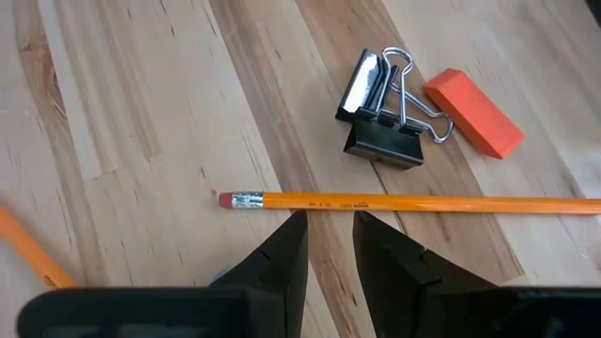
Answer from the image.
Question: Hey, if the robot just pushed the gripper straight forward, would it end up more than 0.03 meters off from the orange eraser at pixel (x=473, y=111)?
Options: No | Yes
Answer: Yes

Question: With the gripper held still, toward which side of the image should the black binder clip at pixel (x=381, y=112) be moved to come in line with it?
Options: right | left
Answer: left

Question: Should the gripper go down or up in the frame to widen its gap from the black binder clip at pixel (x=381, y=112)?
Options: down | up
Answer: down

